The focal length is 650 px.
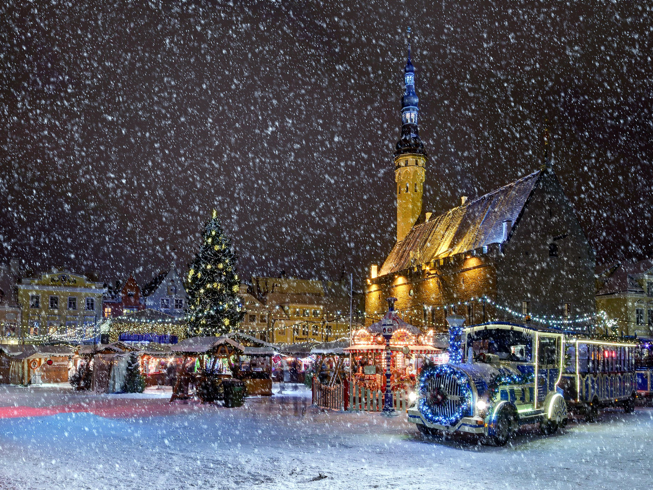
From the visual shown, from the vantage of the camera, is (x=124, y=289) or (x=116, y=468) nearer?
(x=116, y=468)

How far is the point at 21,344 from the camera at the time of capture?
50785 millimetres

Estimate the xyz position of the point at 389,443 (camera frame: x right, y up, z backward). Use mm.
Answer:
(1358, -4241, -13909)

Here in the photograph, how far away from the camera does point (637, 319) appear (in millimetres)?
59961

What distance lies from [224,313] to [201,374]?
2358 centimetres

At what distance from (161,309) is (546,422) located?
2509 inches

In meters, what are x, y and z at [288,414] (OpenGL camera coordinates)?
(-1.18, -5.33, -20.49)

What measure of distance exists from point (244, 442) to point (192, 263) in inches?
1547

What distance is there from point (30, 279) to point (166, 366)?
27343 mm

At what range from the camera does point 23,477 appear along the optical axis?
10.0 meters

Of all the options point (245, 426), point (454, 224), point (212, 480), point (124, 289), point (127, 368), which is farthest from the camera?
point (124, 289)

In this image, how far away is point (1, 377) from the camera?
44685 mm

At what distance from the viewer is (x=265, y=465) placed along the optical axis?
1114 centimetres

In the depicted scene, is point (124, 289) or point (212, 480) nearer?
point (212, 480)

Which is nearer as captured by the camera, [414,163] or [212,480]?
[212,480]

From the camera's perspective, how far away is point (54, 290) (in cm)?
6698

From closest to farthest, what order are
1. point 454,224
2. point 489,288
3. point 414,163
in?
point 489,288, point 454,224, point 414,163

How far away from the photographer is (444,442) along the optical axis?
550 inches

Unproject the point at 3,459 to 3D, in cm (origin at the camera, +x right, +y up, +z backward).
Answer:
(-576, -382, -1174)

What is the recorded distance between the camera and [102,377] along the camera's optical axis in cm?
3350

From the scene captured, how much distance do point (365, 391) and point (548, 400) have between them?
7.69m

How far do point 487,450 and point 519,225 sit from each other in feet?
105

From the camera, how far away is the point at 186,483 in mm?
9629
